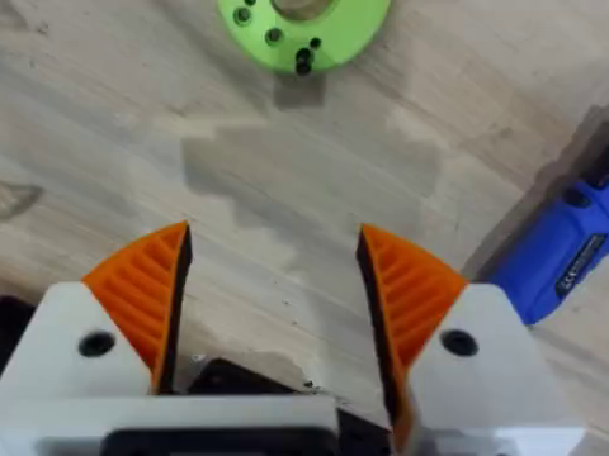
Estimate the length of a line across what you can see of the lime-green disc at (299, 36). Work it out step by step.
Actual size ≈ 7.3 cm
Opposite edges: (232, 36), (373, 36)
Size in the image = 373 - 232 = 141 px
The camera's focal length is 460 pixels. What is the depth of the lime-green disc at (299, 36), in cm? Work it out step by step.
Depth = focal length * actual size / size in the image = 460 * 7.3 / 141 = 23.8 cm
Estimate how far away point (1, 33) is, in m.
0.258
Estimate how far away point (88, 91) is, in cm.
27.5
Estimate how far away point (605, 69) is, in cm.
26.8
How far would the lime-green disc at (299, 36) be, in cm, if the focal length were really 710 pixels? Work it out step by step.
Depth = focal length * actual size / size in the image = 710 * 7.3 / 141 = 36.8 cm
